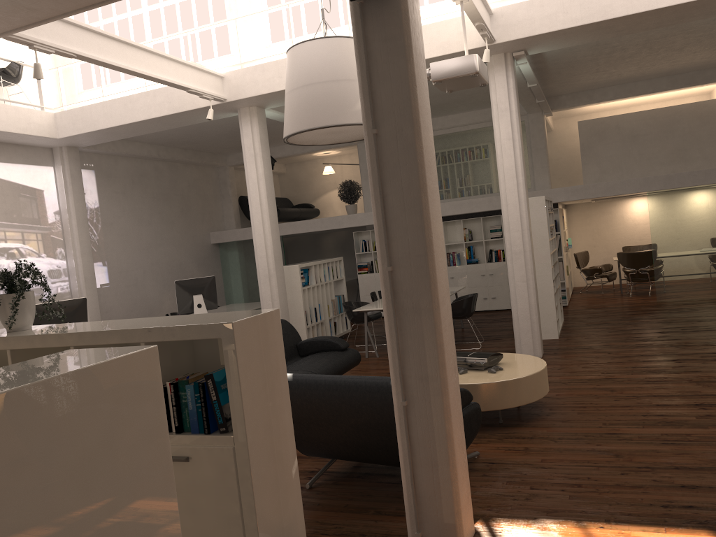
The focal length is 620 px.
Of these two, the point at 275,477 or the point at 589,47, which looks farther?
the point at 589,47

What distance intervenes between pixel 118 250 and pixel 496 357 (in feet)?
35.6

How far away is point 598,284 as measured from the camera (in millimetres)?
17706

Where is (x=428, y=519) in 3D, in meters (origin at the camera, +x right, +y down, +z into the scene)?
(0.50, 1.77, 4.38)

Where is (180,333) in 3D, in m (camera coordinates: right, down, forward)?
(-1.02, 0.37, 3.55)

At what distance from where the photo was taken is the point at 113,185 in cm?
1520

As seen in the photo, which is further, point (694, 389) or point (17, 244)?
point (17, 244)

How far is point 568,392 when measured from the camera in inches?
318

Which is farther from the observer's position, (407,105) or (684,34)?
(684,34)

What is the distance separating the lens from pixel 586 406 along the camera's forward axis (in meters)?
7.41

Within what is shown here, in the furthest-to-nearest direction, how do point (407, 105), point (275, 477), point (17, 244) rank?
point (17, 244) > point (407, 105) > point (275, 477)

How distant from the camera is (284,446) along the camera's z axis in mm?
3828

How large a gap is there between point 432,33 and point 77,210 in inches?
341

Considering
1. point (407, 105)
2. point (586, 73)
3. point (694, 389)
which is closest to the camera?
point (407, 105)

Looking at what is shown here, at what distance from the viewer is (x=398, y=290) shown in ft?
14.1

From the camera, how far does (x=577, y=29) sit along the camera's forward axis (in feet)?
30.0

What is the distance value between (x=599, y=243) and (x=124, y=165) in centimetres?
1404

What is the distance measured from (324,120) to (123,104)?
6.30 m

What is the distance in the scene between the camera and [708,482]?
506 centimetres

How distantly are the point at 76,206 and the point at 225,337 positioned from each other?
1167 cm

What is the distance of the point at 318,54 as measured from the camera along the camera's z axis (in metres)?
7.42

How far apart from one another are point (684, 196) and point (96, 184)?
45.3 ft

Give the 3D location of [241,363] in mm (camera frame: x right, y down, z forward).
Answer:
(-651, 530, 3468)
